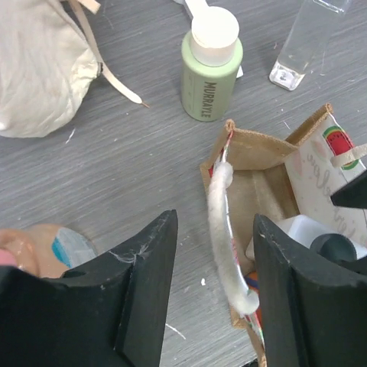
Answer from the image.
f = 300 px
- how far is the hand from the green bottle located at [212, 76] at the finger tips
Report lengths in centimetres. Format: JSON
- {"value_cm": 21.9}
